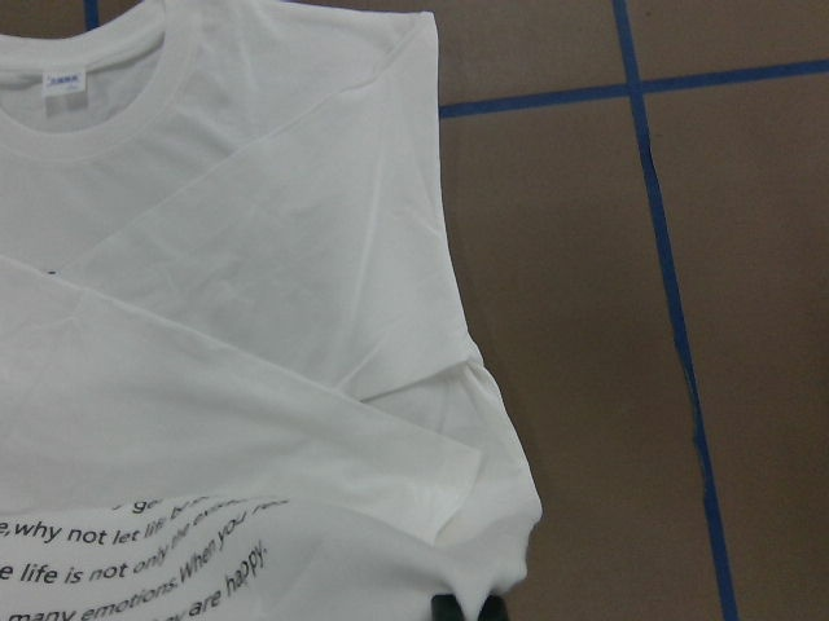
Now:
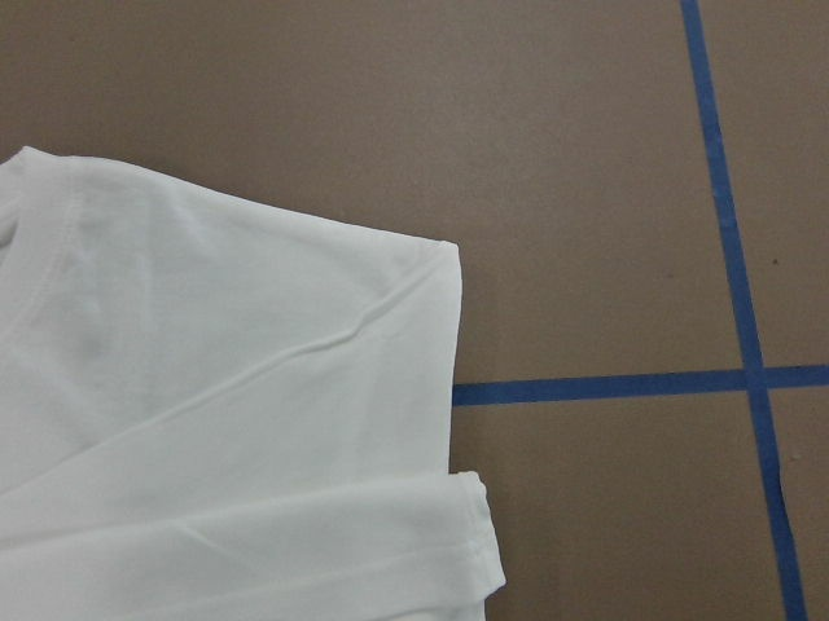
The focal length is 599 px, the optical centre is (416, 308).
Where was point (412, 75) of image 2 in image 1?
out of view
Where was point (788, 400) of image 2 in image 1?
[656, 100]
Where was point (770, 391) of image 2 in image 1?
[644, 95]
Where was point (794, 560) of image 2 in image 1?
[658, 193]
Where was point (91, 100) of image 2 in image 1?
out of view
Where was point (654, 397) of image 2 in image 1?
[568, 104]
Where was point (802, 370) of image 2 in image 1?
[666, 80]
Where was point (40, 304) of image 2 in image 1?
[186, 78]
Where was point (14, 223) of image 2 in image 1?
[163, 32]
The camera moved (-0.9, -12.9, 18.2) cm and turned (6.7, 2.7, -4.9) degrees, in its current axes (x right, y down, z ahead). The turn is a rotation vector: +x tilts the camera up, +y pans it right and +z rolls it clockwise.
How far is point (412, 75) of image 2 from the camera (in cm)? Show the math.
Same point in image 1: out of view, so can't triangulate
Depth ≈ 30.5 cm
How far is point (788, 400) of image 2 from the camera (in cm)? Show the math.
Same point in image 1: (656, 100)
Lens distortion: small
With the camera's turn undone = (656, 100) rotated by (-6.7, -2.7, 4.9) degrees = (630, 197)
Shift in y = 197 - 400 = -203 px
Pixels from centre = 197 - 308 = -111 px
Depth = (focal length · move down - pixels from centre · move ahead) / shift = (599 · (-12.9) - (-111) · 18.2) / (-203) = (-7727.1 - (-2020.2)) / (-203) = -5706.9 / (-203) = 28.1 cm
